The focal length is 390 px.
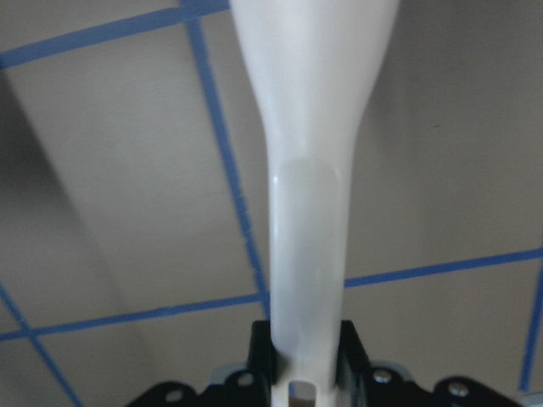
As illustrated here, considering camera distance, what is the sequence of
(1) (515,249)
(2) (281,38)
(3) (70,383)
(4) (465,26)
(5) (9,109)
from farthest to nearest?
1. (3) (70,383)
2. (1) (515,249)
3. (5) (9,109)
4. (4) (465,26)
5. (2) (281,38)

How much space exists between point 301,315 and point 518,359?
1.202 ft

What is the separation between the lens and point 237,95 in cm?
27.1

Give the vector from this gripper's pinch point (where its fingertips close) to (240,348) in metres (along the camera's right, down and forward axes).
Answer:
(-0.047, 0.087, 0.233)

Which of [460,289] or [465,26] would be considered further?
[460,289]

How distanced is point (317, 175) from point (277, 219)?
2.0 centimetres

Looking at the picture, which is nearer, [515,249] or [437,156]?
[437,156]

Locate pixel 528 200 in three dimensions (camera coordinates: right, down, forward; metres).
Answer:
(0.196, 0.000, 0.304)

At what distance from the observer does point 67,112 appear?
0.915 ft

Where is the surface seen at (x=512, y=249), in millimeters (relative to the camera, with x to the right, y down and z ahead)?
(197, 41, 327)

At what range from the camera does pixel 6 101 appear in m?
0.275

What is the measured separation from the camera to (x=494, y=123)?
276 mm

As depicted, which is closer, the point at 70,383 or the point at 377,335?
the point at 377,335

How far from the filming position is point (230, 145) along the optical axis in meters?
0.289

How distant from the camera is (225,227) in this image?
324mm

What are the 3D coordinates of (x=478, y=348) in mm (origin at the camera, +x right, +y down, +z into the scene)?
(198, 145, 382)

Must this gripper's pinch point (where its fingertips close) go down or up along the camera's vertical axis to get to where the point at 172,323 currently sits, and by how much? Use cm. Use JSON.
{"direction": "down", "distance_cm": 5.8}

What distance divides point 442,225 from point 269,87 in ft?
0.800

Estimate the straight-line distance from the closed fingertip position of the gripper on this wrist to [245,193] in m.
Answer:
0.166

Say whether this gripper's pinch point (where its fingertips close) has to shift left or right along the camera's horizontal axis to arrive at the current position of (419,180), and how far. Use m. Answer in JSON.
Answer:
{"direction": "right", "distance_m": 0.098}

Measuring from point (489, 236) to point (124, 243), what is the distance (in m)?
0.305

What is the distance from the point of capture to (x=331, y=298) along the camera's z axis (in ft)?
0.440

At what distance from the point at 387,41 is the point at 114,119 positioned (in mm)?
219

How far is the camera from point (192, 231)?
0.326m

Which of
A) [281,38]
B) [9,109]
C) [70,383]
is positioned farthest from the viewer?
[70,383]

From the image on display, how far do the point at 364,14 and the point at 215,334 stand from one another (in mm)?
339

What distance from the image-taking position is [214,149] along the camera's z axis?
0.954ft
